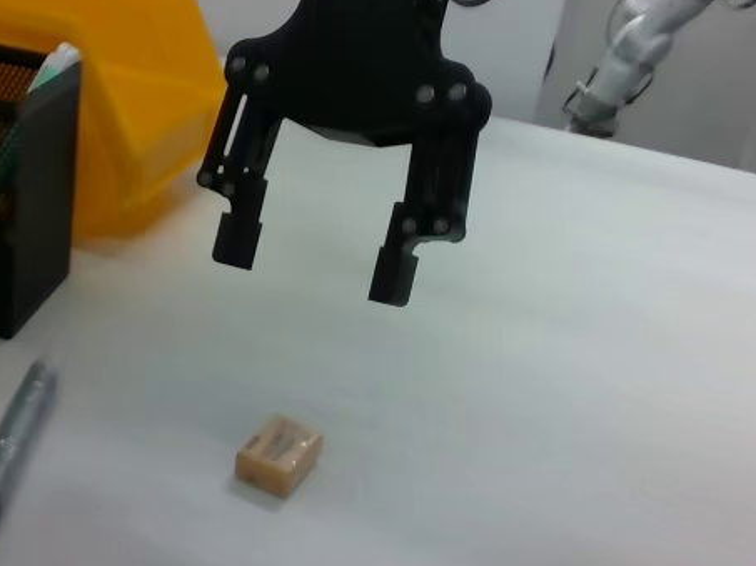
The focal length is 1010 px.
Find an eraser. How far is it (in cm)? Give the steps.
Position in the image: (277, 454)
Edge pixels: (249, 441), (309, 471)
Span in the image = sqrt((309 - 249)^2 + (471 - 441)^2) = 67 px
Physical span ≈ 2.5 cm
Depth = focal length * physical span / span in the image = 1010 * 2.5 / 67 = 37.7 cm
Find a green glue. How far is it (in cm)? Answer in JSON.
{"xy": [60, 62], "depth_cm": 44.2}
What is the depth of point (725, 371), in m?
0.510
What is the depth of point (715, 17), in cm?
247.6
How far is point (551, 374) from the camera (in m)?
0.483
